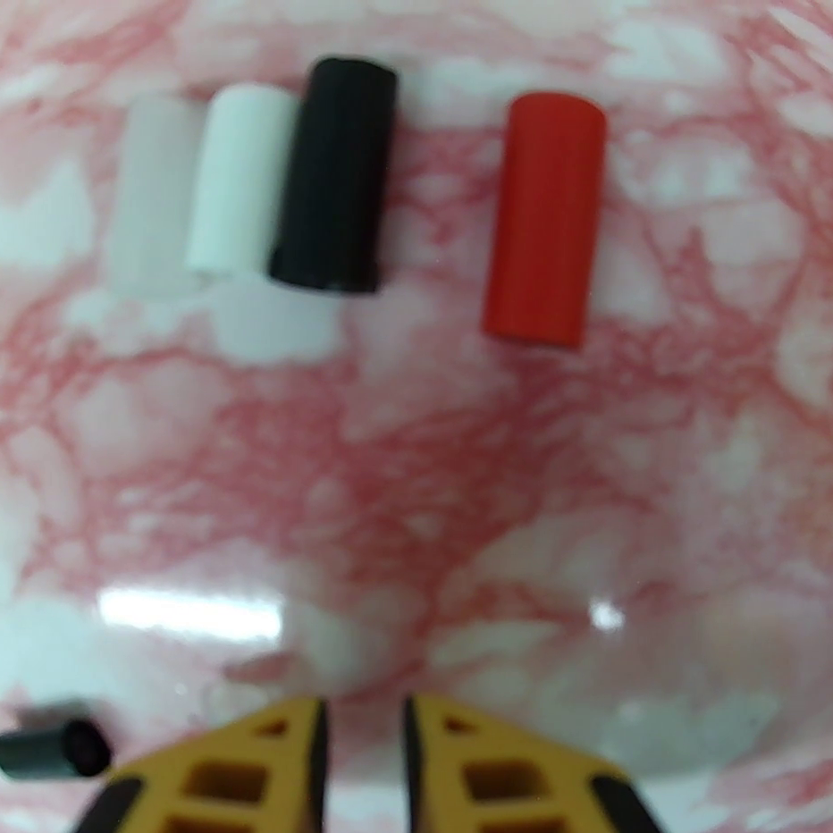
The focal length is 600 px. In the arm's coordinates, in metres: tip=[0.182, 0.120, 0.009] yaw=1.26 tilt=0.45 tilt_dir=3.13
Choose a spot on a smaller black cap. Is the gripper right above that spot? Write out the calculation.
Smaller black cap: pixel (51, 749)
Spot straight below the gripper: (383, 726)
Offset right in the image ≈ -0.074 m
Offset up in the image ≈ -0.022 m
Image right, in the arm's axes = (cos(yaw), sin(yaw)) = (cos(1.26), sin(1.26)) = (0.306, 0.952)
Image up, in the arm's axes = (-sin(yaw), cos(yaw)) = (-0.952, 0.306)
Move = offset right * image right + offset up * image up = -0.074 * (0.306, 0.952) + (-0.022) * (-0.952, 0.306) = (-0.002, -0.077) m
Target = tip + move = (0.182, 0.120) + (-0.002, -0.077) = (0.180, 0.043) m
Length of the move = sqrt((-0.002)^2 + (-0.077)^2) = 0.077 m
Lined up (within 0.02 m)? 0.077 >= 0.02, so no
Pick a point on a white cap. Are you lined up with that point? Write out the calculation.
White cap: pixel (238, 184)
Spot straight below the gripper: (383, 726)
Offset right in the image ≈ -0.022 m
Offset up in the image ≈ 0.087 m
Image right, in the arm's axes = (cos(yaw), sin(yaw)) = (cos(1.26), sin(1.26)) = (0.306, 0.952)
Image up, in the arm's axes = (-sin(yaw), cos(yaw)) = (-0.952, 0.306)
Move = offset right * image right + offset up * image up = -0.022 * (0.306, 0.952) + 0.087 * (-0.952, 0.306) = (-0.090, 0.006) m
Target = tip + move = (0.182, 0.120) + (-0.090, 0.006) = (0.092, 0.126) m
Length of the move = sqrt((-0.090)^2 + 0.006^2) = 0.090 m
Lined up (within 0.02 m)? 0.090 >= 0.02, so no
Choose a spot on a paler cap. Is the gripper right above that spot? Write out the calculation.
Paler cap: pixel (150, 196)
Spot straight below the gripper: (383, 726)
Offset right in the image ≈ -0.043 m
Offset up in the image ≈ 0.091 m
Image right, in the arm's axes = (cos(yaw), sin(yaw)) = (cos(1.26), sin(1.26)) = (0.306, 0.952)
Image up, in the arm's axes = (-sin(yaw), cos(yaw)) = (-0.952, 0.306)
Move = offset right * image right + offset up * image up = -0.043 * (0.306, 0.952) + 0.091 * (-0.952, 0.306) = (-0.100, -0.013) m
Target = tip + move = (0.182, 0.120) + (-0.100, -0.013) = (0.082, 0.107) m
Length of the move = sqrt((-0.100)^2 + (-0.013)^2) = 0.101 m
Lined up (within 0.02 m)? 0.101 >= 0.02, so no
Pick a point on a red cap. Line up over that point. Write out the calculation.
Red cap: pixel (542, 219)
Spot straight below the gripper: (383, 726)
Offset right in the image ≈ 0.023 m
Offset up in the image ≈ 0.079 m
Image right, in the arm's axes = (cos(yaw), sin(yaw)) = (cos(1.26), sin(1.26)) = (0.306, 0.952)
Image up, in the arm's axes = (-sin(yaw), cos(yaw)) = (-0.952, 0.306)
Move = offset right * image right + offset up * image up = 0.023 * (0.306, 0.952) + 0.079 * (-0.952, 0.306) = (-0.068, 0.046) m
Target = tip + move = (0.182, 0.120) + (-0.068, 0.046) = (0.114, 0.166) m
Length of the move = sqrt((-0.068)^2 + 0.046^2) = 0.082 m
Lined up already (within 0.02 m)? 0.082 >= 0.02, so no
